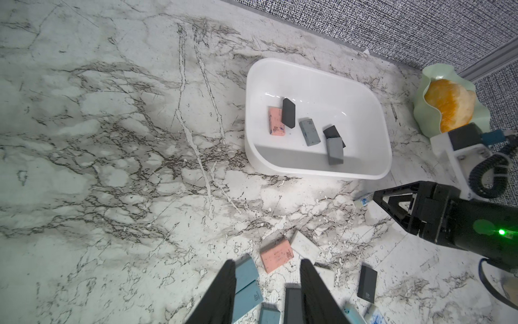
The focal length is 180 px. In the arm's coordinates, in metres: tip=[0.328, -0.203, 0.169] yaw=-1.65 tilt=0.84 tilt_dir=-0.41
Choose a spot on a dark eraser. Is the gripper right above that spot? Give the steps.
Dark eraser: at (293, 304)
Spot straight below the gripper: (223, 243)
Offset right in the picture ≈ 0.093 m
Offset up in the picture ≈ -0.071 m
Picture right, in the arm's axes = (cos(yaw), sin(yaw)) = (cos(-1.65), sin(-1.65)) = (-0.079, -0.997)
Picture up, in the arm's axes = (-sin(yaw), cos(yaw)) = (0.997, -0.079)
Move = offset right × picture right + offset up × picture up = 0.093 × (-0.079, -0.997) + (-0.071) × (0.997, -0.079) = (-0.078, -0.087) m
Goal = tip + move = (0.328, -0.203) + (-0.078, -0.087) = (0.250, -0.290) m
Distance to move = √((-0.078)² + (-0.087)²) = 0.117 m
Lined up (within 0.02 m)? 0.117 ≥ 0.02, so no
